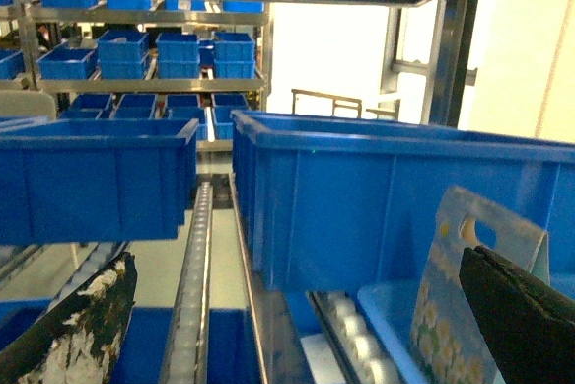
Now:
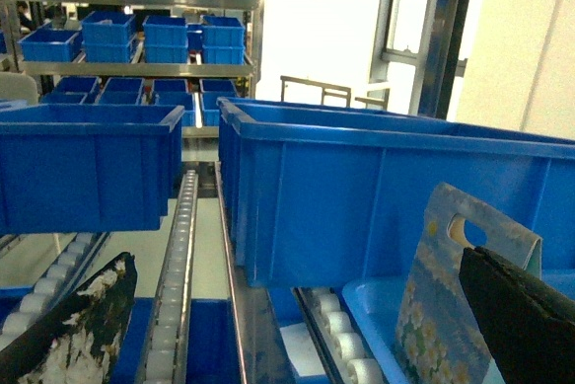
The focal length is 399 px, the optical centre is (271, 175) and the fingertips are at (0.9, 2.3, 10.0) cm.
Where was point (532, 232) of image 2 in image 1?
[540, 228]
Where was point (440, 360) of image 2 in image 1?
[454, 357]
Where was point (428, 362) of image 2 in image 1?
[443, 360]
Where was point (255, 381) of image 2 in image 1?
[273, 380]
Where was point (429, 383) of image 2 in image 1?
[444, 380]
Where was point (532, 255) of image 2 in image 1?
[539, 250]
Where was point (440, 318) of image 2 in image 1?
[454, 316]
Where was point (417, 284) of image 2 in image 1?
[431, 285]
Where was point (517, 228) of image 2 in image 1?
[525, 226]
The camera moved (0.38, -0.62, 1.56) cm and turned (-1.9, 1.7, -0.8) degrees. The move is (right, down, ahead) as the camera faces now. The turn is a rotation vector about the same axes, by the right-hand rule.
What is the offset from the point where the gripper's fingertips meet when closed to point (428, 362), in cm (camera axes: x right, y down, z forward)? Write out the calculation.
Match in image 1: (443, 360)
Lens distortion: small
With the camera's turn undone = (443, 360) rotated by (1.9, -1.7, 0.8) degrees = (424, 344)
Disparity in y = 344 - 362 = -18 px
Pixels from centre = 344 - 175 = 169 px
Depth = (focal length * move down - pixels from centre * move ahead) / disparity = (399 * (-0.62) - 169 * 1.56) / (-18) = (-247.38 - 263.64) / (-18) = -511.02 / (-18) = 28.4 cm
Right of the camera ~ 11.3 cm
Down from the camera ~ 13.5 cm
Offset = (right, down, depth) - fingertips = (11.3, 13.5, 28.4) - (0.9, 2.3, 10.0) = (10.4, 11.2, 18.4) cm
If I closed now, would that point be between the fingertips? no
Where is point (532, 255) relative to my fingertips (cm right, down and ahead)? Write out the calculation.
Match in image 1: (539, 250)
Lens distortion: small
With the camera's turn undone = (539, 250) rotated by (1.9, -1.7, 0.8) degrees = (520, 239)
Disparity in y = 239 - 255 = -16 px
Pixels from centre = 239 - 175 = 64 px
Depth = (focal length * move down - pixels from centre * move ahead) / disparity = (399 * (-0.62) - 64 * 1.56) / (-16) = (-247.38 - 99.84) / (-16) = -347.22 / (-16) = 21.7 cm
Right of the camera = (x - centre x) * depth / focal length = (532 - 271) * 21.7 / 399 = 14.2 cm
Down from the camera = (y - centre y) * depth / focal length = (255 - 175) * 21.7 / 399 = 4.4 cm
Offset = (right, down, depth) - fingertips = (14.2, 4.4, 21.7) - (0.9, 2.3, 10.0) = (13.3, 2.1, 11.7) cm
If I closed now, would that point be between the fingertips? no
